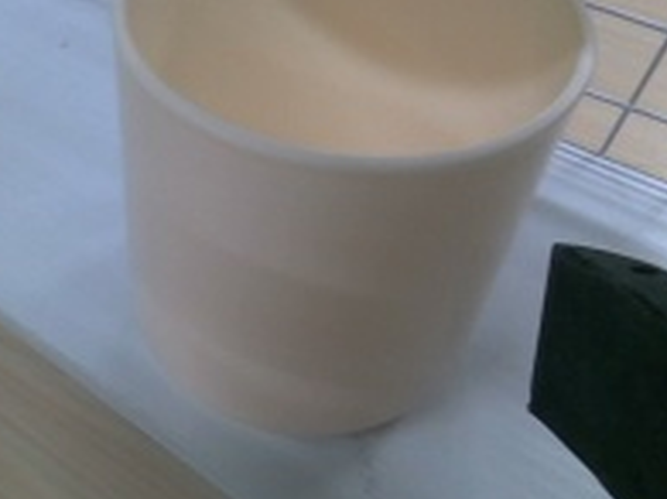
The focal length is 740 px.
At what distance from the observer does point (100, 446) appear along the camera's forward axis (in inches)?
7.16

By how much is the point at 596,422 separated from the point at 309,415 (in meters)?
0.080

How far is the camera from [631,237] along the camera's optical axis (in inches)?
9.19

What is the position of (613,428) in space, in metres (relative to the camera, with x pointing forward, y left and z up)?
(0.093, -0.031, -0.021)

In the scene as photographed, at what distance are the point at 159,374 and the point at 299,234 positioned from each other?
78 mm

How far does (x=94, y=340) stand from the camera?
0.183 m

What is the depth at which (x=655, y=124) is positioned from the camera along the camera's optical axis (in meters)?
0.290

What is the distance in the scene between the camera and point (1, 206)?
0.207 m

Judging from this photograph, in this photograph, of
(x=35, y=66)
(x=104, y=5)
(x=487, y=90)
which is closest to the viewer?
(x=487, y=90)

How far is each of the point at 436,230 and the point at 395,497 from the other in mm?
75

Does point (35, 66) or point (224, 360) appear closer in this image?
point (224, 360)

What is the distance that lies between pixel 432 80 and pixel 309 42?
0.094 ft

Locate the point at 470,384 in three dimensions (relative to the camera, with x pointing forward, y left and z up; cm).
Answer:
(19.3, -3.2, -3.3)

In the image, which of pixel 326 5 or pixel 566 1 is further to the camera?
pixel 326 5

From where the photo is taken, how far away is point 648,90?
30.7 centimetres

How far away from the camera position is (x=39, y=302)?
0.616 feet

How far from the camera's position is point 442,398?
189 millimetres

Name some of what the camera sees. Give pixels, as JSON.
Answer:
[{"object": "empty beige cup", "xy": [347, 152]}]
